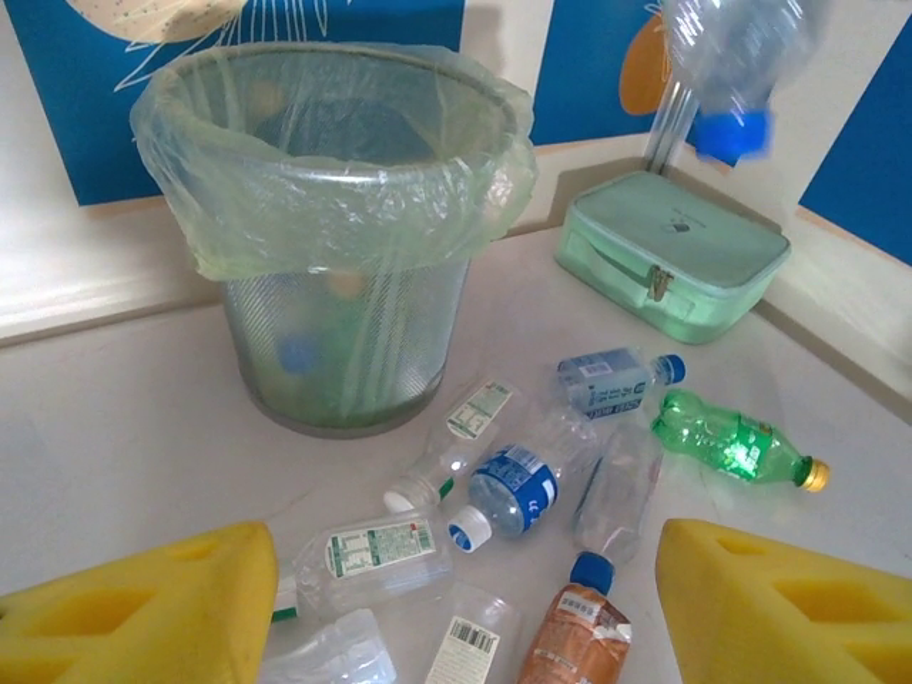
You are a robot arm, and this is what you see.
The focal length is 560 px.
1. How far forward of the tool tip is the blue cap near (593,570), along the tool axis? (in cm)
23.7 centimetres
2. What is the up/down distance the TCP must travel in the tool frame to align with the blue cap near (593,570)? (in cm)
26.7 centimetres down
3. distance from fingertips to the white label near (476,413)? (in cm)
40.7 centimetres
4. Lateral offset, tool tip to the blue cap near (593,570)? (in cm)
10.0 centimetres to the right
